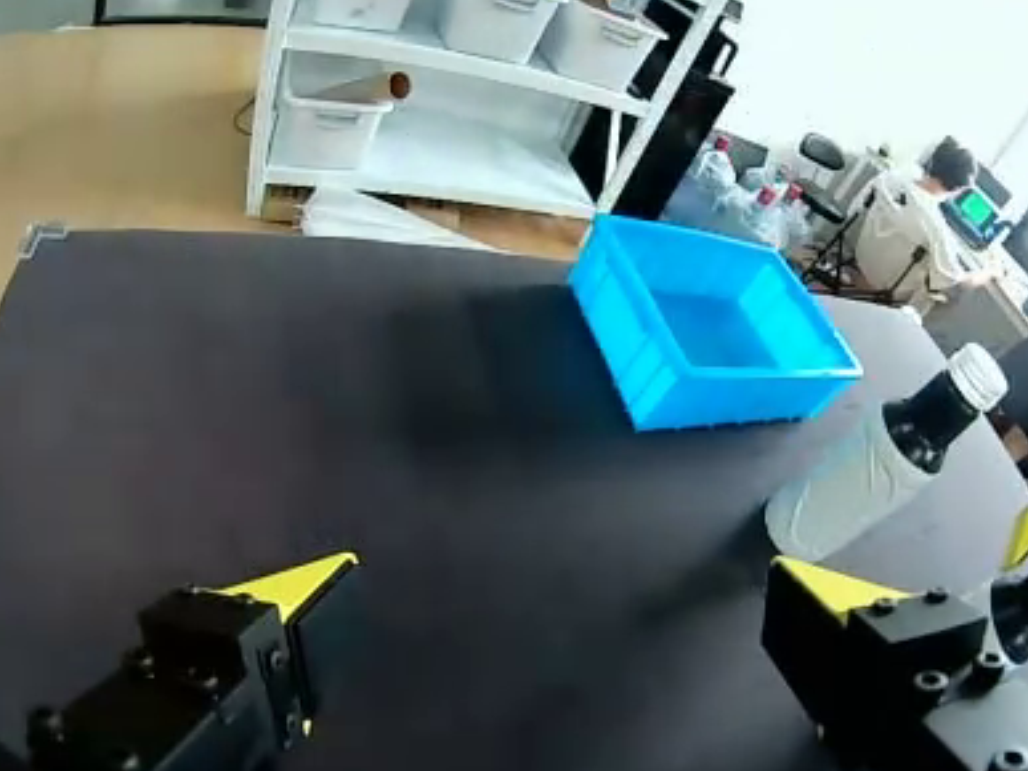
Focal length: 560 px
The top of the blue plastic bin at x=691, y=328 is 3 in above the table.
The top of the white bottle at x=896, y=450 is 7 in above the table.
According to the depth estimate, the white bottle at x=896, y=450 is 12 in from the camera.
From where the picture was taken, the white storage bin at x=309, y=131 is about 51 in away.
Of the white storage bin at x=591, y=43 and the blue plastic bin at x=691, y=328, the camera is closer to the blue plastic bin.
